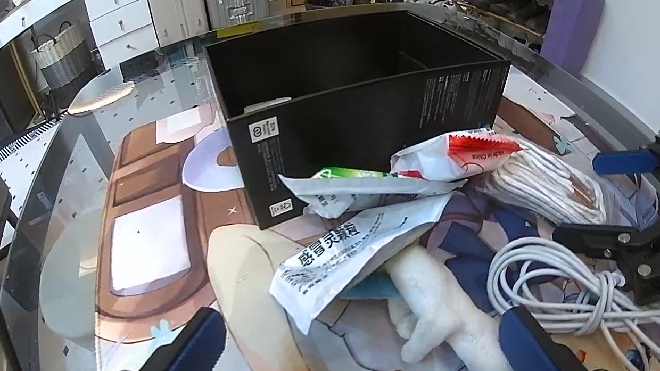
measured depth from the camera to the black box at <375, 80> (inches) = 5.8
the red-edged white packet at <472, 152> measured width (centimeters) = 2.2
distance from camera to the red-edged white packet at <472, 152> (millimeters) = 151
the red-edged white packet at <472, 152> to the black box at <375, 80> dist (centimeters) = 5.8
